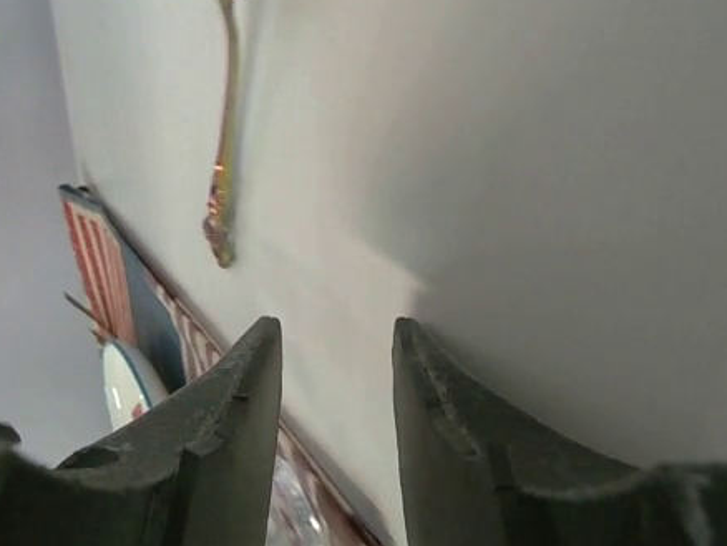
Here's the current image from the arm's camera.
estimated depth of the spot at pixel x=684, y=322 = 0.093 m.
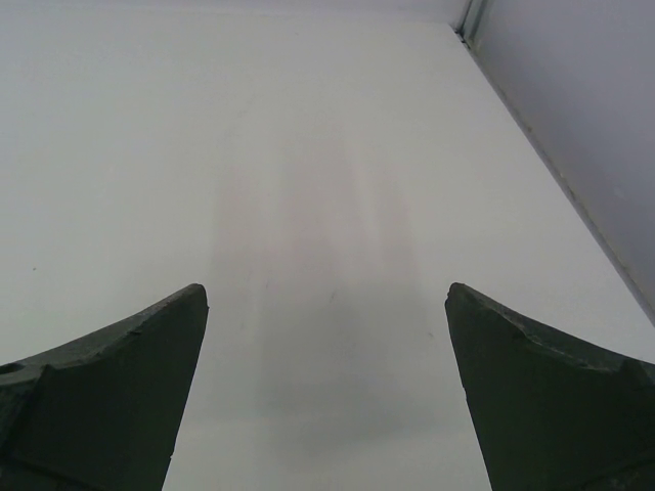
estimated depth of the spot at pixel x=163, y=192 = 0.328 m.
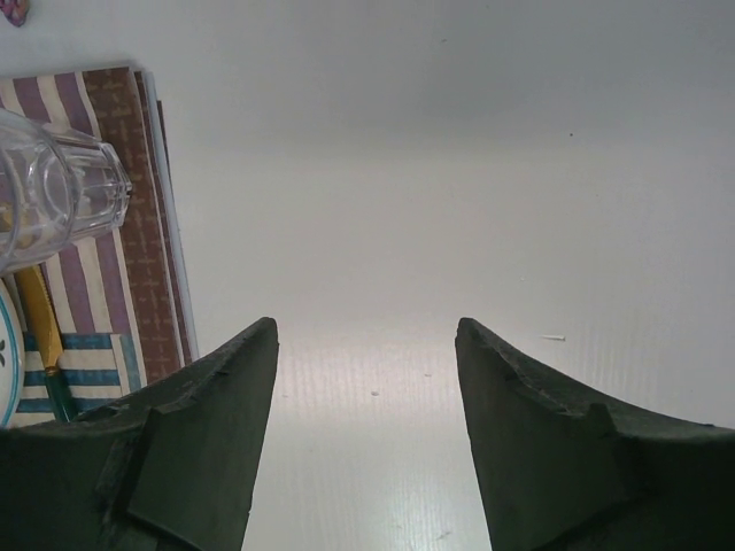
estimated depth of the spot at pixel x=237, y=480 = 0.102 m.
